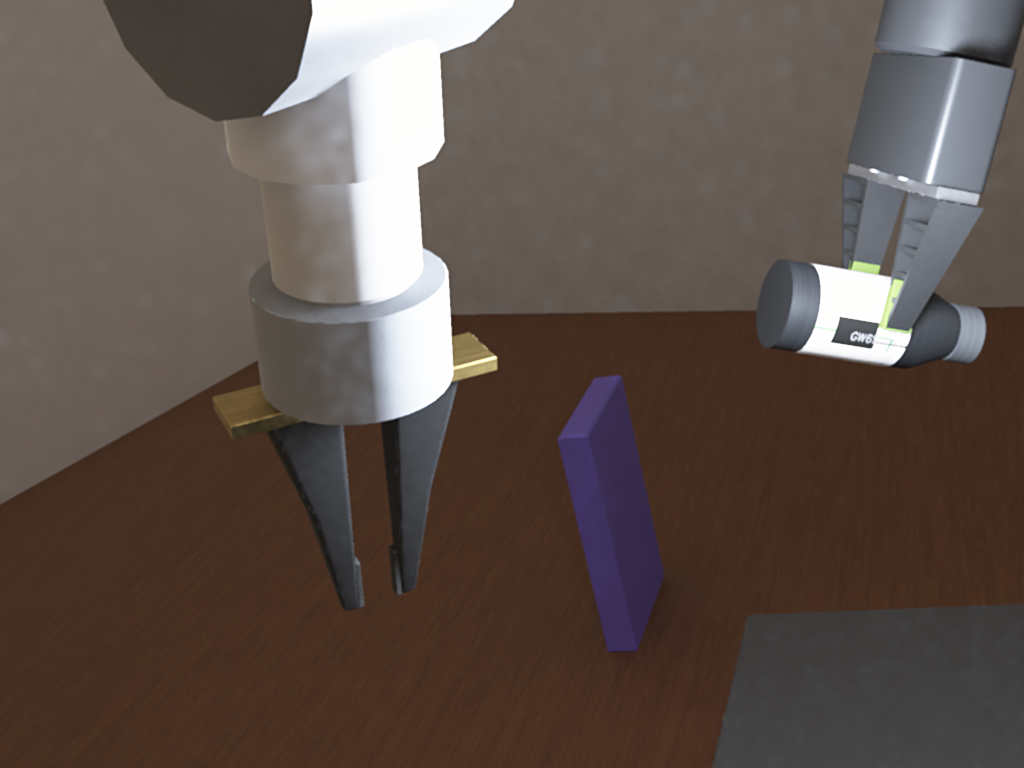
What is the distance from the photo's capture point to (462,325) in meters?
4.14

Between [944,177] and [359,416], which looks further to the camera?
[944,177]

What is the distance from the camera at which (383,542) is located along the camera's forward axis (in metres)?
2.79

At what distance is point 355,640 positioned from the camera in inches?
95.36

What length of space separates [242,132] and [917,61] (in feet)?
1.19

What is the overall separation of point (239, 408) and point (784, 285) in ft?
0.99

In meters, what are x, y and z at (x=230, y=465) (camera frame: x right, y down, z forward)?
(-0.741, 0.214, 3.440)

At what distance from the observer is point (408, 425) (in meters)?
0.50

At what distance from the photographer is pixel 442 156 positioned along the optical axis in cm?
403.3

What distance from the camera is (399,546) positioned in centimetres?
52.6

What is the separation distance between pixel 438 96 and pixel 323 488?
0.507 feet

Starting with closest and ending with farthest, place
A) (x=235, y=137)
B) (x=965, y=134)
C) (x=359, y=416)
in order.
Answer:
1. (x=235, y=137)
2. (x=359, y=416)
3. (x=965, y=134)

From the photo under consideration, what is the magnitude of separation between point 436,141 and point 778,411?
2.60 metres

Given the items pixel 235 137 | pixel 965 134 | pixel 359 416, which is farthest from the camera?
pixel 965 134

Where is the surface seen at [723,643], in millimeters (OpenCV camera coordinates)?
(345, 424, 2134)

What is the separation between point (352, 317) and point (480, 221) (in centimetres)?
364.8

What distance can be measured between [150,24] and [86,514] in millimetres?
3145

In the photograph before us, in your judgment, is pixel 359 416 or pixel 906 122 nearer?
pixel 359 416

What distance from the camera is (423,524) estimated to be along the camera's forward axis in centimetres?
52.5

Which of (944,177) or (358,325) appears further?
(944,177)

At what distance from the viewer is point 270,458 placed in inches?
134.65

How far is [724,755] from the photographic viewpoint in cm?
88.3

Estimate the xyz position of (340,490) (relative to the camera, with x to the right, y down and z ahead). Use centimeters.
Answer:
(-6.5, 4.0, 49.7)
